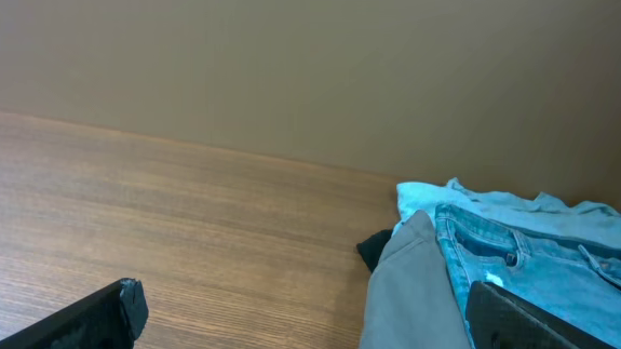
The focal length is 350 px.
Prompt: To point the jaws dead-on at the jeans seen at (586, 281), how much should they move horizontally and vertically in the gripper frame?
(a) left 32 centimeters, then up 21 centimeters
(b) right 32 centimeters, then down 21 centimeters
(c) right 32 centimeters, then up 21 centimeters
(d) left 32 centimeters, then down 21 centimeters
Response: b

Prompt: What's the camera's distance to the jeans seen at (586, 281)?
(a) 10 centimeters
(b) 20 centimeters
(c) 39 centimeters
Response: c

